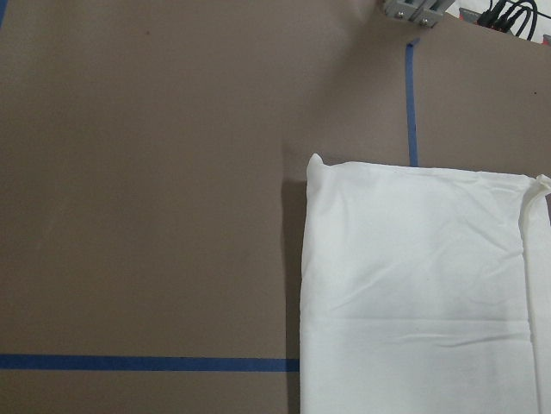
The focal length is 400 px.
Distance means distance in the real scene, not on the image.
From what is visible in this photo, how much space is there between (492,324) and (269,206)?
0.822 feet

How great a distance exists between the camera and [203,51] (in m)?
0.37

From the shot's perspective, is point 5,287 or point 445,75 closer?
point 5,287

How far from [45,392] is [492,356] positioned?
1.255ft

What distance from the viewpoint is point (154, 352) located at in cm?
30.0

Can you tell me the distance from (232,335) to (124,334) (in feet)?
0.27

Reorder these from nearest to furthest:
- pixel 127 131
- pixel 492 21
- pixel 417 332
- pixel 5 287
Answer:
pixel 5 287
pixel 127 131
pixel 417 332
pixel 492 21

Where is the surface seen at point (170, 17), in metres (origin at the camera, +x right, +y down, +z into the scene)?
(-0.099, -0.179, 0.373)

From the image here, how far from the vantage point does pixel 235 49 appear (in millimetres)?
385

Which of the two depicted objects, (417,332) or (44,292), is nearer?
(44,292)

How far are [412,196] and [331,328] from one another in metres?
0.16

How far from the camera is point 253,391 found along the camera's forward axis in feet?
1.03

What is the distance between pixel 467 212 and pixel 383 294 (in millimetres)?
137

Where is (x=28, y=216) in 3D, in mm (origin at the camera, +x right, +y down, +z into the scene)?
(-184, 6, 297)

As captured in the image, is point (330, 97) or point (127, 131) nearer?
point (127, 131)

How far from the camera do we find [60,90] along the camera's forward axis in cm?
32.6

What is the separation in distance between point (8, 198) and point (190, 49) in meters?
0.20

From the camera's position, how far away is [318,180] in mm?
373

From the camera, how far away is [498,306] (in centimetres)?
40.2

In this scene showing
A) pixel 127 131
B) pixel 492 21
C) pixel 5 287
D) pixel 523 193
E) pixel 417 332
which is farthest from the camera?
pixel 492 21

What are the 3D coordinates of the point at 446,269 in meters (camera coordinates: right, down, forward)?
(0.168, 0.059, 0.394)

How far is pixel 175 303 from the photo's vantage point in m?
0.31

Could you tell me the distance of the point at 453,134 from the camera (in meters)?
0.44
